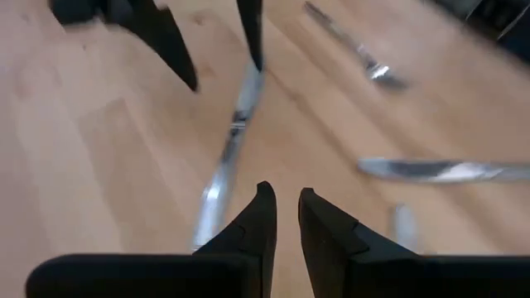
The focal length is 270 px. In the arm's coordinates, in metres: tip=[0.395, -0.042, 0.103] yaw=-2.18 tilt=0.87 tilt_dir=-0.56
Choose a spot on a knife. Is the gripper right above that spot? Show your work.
Knife: pixel (228, 149)
Going straight down, the gripper lands at: (289, 247)
Offset right in the image ≈ -0.052 m
Offset up in the image ≈ 0.085 m
Image right, in the arm's axes = (cos(yaw), sin(yaw)) = (cos(-2.18), sin(-2.18)) = (-0.572, -0.820)
Image up, in the arm's axes = (-sin(yaw), cos(yaw)) = (0.820, -0.572)
Move = offset right × image right + offset up × image up = -0.052 × (-0.572, -0.820) + 0.085 × (0.820, -0.572) = (0.099, -0.006) m
New position = tip + move = (0.395, -0.042) + (0.099, -0.006) = (0.494, -0.048) m
Distance to move = √(0.099² + (-0.006)²) = 0.099 m
Lined up (within 0.02 m)? 0.099 ≥ 0.02, so no
